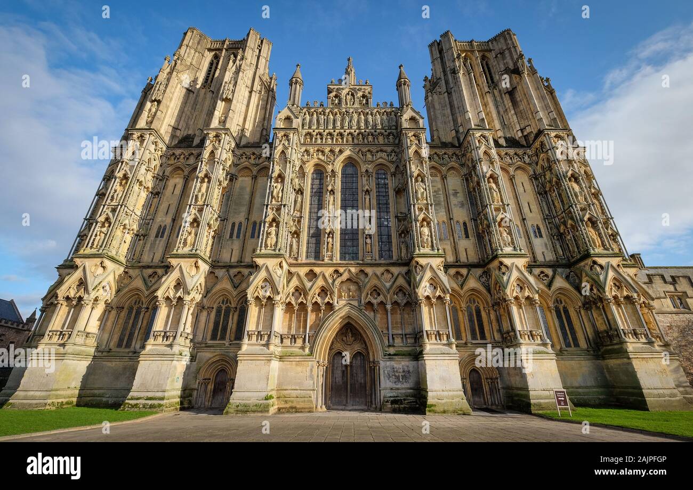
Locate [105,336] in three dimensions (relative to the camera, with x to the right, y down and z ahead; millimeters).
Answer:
(-14733, 5596, 16500)

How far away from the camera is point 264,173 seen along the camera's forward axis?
22.0 metres

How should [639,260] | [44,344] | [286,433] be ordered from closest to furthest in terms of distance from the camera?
1. [286,433]
2. [44,344]
3. [639,260]

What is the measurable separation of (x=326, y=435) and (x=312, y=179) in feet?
58.0

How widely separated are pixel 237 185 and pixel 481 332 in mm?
20361

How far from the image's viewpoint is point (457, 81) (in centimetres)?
2447

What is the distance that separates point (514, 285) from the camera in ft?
51.9

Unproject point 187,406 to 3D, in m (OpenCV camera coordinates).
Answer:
(-8.76, 8.90, 14.88)

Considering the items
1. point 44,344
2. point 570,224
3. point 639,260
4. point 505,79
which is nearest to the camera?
point 44,344

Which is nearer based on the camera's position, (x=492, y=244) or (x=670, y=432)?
(x=670, y=432)

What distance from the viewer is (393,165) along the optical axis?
70.8ft

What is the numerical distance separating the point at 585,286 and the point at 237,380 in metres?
21.1

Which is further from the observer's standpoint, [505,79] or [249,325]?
[505,79]

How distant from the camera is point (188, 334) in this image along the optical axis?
1570 centimetres

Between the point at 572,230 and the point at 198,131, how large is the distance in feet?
103

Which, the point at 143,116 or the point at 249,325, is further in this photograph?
the point at 143,116

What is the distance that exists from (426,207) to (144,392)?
18.7 metres

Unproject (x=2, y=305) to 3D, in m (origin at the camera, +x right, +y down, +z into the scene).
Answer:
(-47.76, 8.48, 37.47)

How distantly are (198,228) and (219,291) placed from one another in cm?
433

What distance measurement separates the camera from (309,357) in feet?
49.9

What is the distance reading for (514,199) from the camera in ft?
69.3

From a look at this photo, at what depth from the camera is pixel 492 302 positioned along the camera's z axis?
55.4ft

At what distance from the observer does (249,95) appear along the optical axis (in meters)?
25.8
